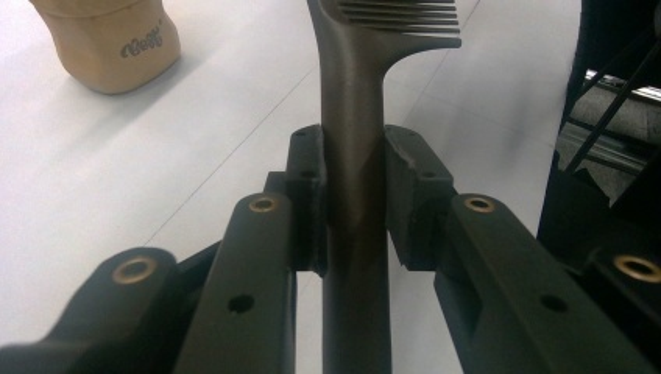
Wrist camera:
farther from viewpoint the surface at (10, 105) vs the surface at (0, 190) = the surface at (10, 105)
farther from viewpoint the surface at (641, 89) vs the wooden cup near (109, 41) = the surface at (641, 89)
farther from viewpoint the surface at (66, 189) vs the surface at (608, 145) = the surface at (608, 145)
